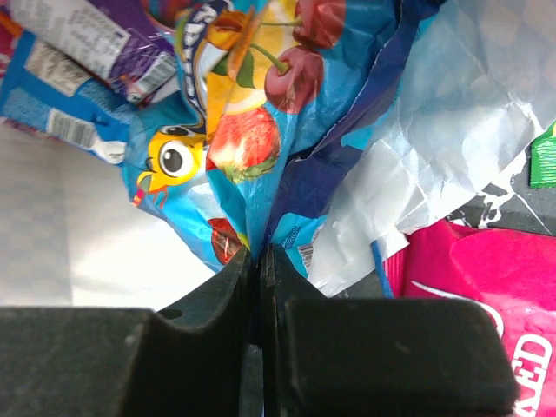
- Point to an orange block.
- I can't tell, because I don't see any orange block.
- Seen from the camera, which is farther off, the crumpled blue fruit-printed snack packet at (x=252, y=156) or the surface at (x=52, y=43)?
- The surface at (x=52, y=43)
